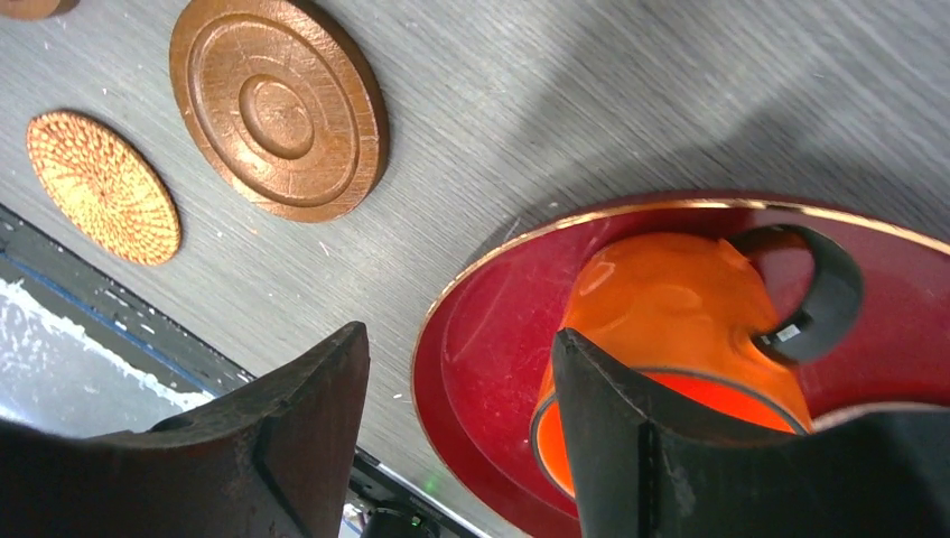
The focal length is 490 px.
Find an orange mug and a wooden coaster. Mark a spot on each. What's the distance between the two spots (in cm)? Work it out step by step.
Orange mug: pixel (671, 307), depth ≈ 15.3 cm
Wooden coaster: pixel (278, 95), depth ≈ 21.9 cm
Gap across the image ≈ 17.7 cm
Depth gap = 21.9 − 15.3 = 6.6 cm
Total distance = √(gap across the image² + depth gap²) = √(17.7² + 6.6²) = 18.9 cm
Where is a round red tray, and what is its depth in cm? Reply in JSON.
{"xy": [483, 346], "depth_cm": 28.0}
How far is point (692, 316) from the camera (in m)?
0.15
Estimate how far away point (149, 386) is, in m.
0.47
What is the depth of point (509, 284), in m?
0.25
